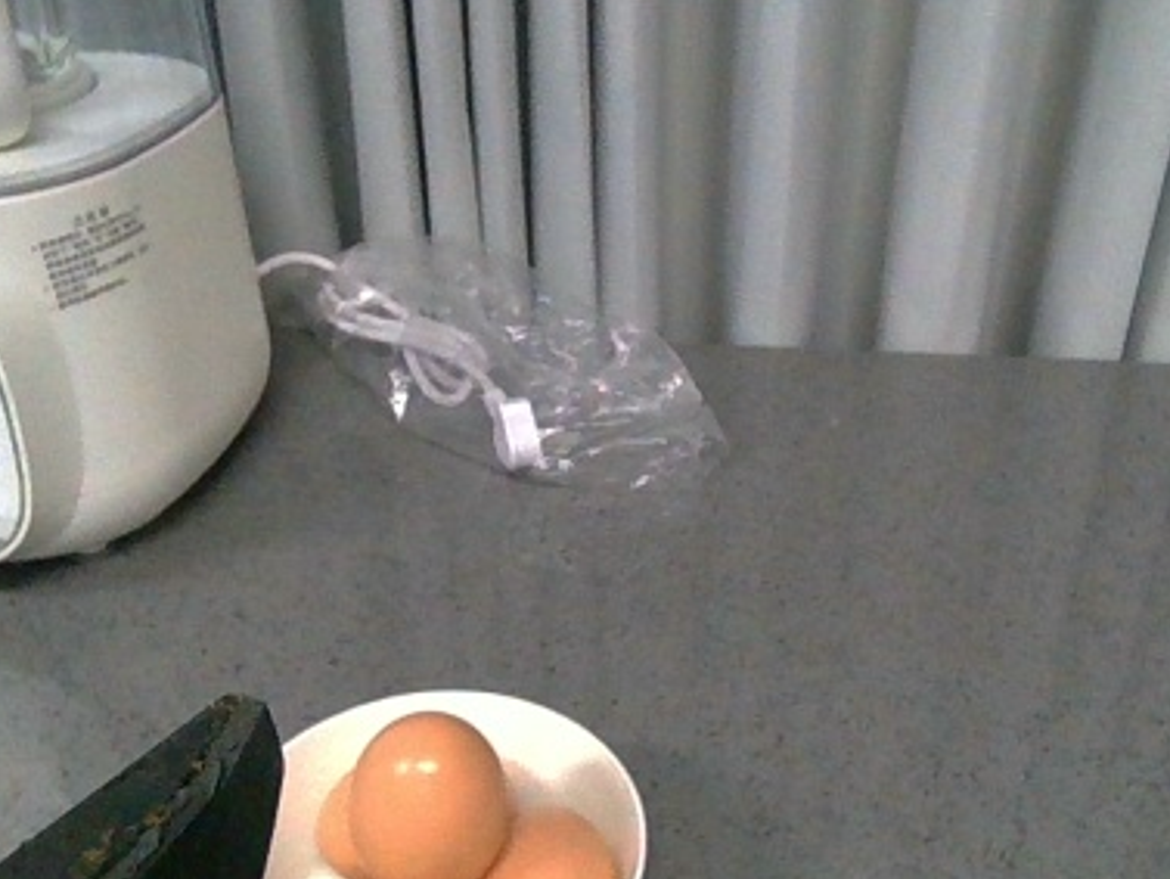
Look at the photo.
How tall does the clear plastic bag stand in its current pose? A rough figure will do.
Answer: As it sits, the clear plastic bag is 5 centimeters tall.
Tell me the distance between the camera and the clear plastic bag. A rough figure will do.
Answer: Relative to the camera, the clear plastic bag sits at a depth of 66 centimeters.
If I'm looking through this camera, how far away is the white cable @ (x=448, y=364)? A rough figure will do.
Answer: The range from the camera to the white cable @ (x=448, y=364) is 66 centimeters.
